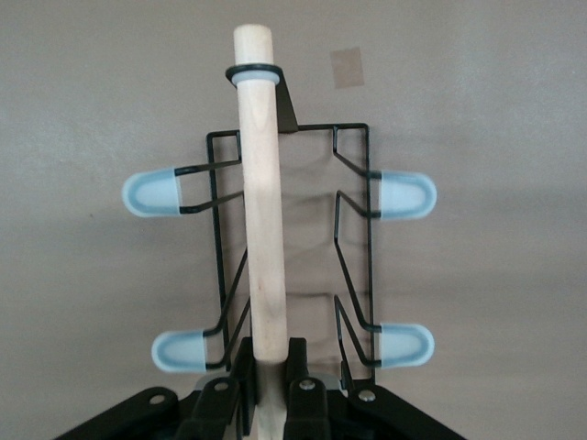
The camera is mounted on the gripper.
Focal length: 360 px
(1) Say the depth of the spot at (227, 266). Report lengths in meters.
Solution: 0.311 meters
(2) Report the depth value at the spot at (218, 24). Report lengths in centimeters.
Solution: 28.1 centimeters
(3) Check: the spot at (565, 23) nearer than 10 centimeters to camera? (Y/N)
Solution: N
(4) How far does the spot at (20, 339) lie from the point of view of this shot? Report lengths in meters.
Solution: 0.332 meters
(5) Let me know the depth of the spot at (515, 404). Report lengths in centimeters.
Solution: 31.8 centimeters
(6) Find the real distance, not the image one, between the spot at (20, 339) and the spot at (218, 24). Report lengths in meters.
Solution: 0.337 meters
